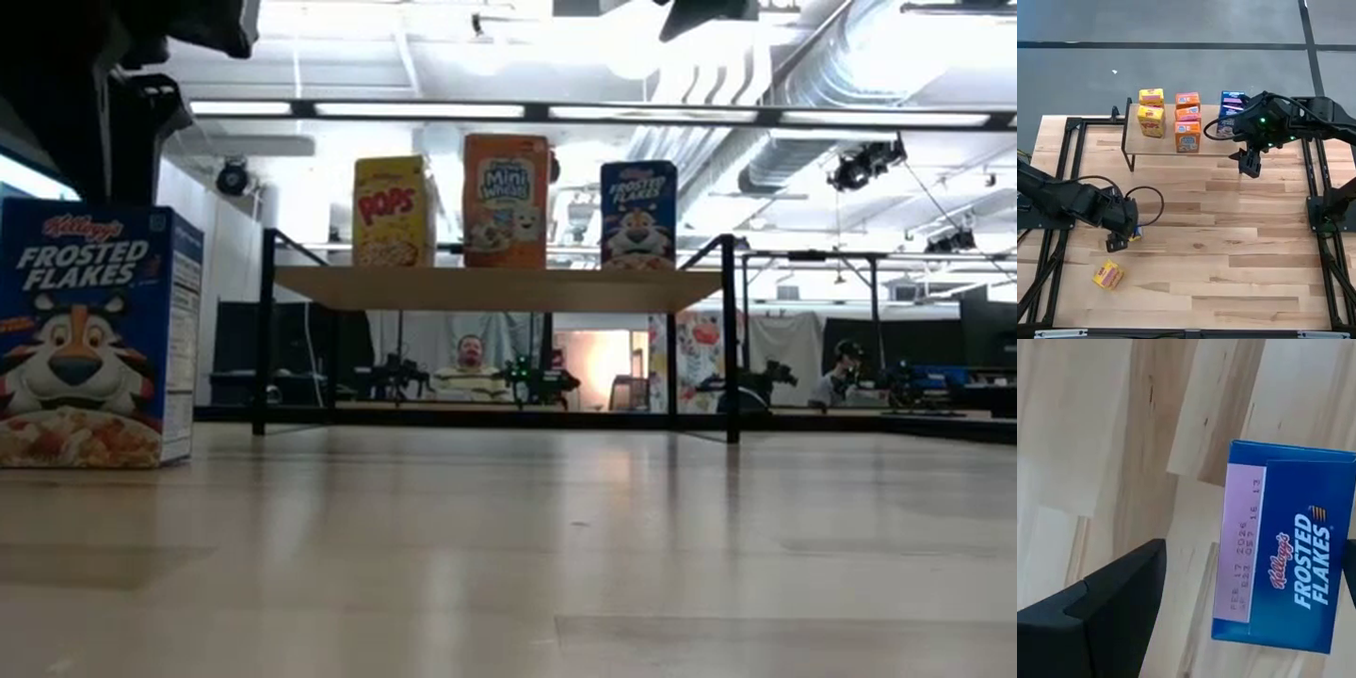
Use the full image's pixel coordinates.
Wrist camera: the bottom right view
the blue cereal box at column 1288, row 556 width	3.9 centimetres
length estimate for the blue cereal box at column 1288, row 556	6.6 centimetres
